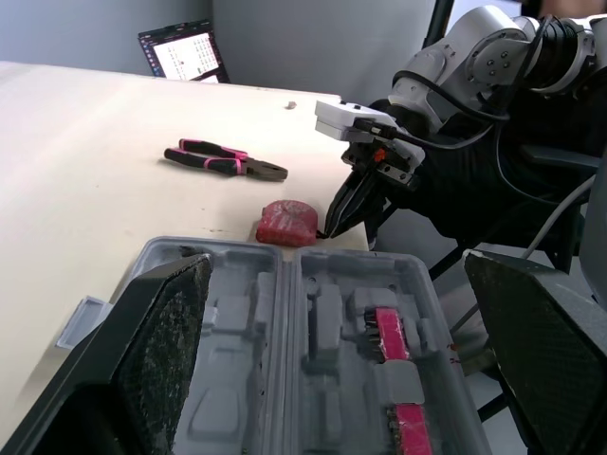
camera distance difference the surface at x=269, y=230 vs the surface at x=285, y=437 = 14.3 cm.
the surface at x=190, y=23 distance to camera = 93.4 cm.
range to the surface at x=381, y=439 = 21.2 cm.
